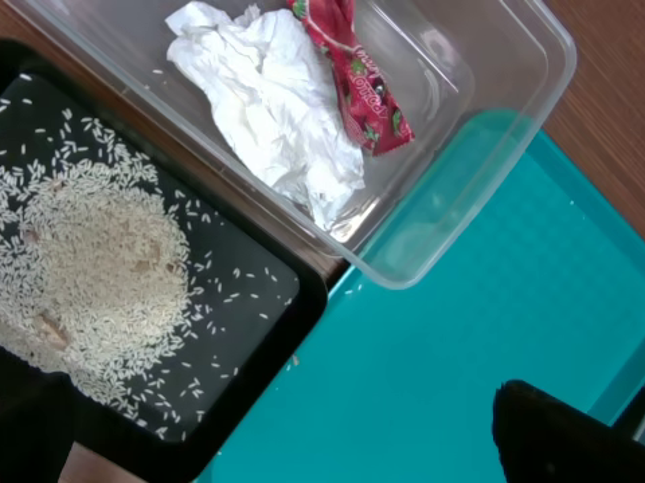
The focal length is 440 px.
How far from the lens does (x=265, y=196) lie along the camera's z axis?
0.33 m

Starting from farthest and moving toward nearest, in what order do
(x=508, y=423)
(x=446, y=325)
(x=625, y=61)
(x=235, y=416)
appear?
(x=625, y=61) > (x=446, y=325) > (x=235, y=416) > (x=508, y=423)

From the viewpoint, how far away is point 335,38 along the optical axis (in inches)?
11.42

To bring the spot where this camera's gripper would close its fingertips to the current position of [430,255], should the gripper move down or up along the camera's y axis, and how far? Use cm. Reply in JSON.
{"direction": "up", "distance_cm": 2.6}

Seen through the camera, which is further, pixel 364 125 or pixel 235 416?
pixel 235 416

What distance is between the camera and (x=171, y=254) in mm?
312

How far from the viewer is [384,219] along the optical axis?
346 millimetres

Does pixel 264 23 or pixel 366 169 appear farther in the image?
pixel 366 169

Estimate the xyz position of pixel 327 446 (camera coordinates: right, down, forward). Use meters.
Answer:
(0.004, 0.171, 0.365)

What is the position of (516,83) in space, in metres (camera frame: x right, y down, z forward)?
(0.127, -0.104, 0.296)

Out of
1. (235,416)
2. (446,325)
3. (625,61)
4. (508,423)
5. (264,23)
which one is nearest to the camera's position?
(508,423)

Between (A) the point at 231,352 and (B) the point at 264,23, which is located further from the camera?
(A) the point at 231,352

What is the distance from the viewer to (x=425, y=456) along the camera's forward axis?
392 millimetres

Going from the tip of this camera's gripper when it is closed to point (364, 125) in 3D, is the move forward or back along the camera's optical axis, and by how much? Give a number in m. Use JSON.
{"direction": "forward", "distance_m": 0.203}

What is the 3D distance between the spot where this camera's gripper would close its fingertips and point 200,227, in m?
0.24

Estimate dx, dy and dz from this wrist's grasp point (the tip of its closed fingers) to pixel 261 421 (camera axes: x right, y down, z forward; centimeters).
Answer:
(-4.1, 11.1, 25.2)

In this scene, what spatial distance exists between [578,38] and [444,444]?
1.233ft

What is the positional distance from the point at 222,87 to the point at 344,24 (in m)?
0.09

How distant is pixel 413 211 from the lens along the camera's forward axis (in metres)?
0.33

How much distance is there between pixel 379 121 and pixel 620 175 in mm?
271

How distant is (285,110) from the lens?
295 mm

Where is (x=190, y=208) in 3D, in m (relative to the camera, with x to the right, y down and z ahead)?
(-0.097, -0.024, 0.313)

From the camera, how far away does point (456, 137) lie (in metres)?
0.35

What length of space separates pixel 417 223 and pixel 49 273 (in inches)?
10.18

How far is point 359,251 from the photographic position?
1.123 ft

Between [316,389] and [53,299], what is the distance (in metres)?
0.21

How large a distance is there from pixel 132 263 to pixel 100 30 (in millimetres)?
162
